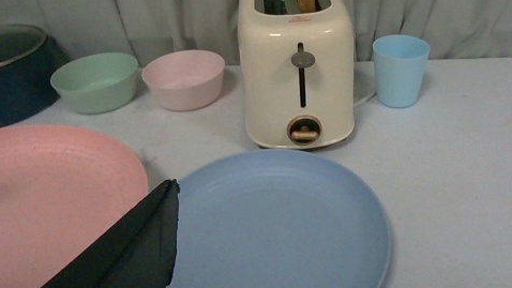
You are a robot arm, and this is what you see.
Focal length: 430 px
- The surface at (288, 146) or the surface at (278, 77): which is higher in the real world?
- The surface at (278, 77).
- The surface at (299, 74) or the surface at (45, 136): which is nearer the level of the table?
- The surface at (45, 136).
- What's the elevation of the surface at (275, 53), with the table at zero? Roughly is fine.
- 14 cm.
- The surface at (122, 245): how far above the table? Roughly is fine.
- 27 cm.
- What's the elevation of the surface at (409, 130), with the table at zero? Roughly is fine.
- 0 cm.
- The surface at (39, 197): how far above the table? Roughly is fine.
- 0 cm.
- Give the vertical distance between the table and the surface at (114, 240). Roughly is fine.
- 27 cm.
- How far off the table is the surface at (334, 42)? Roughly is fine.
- 15 cm.
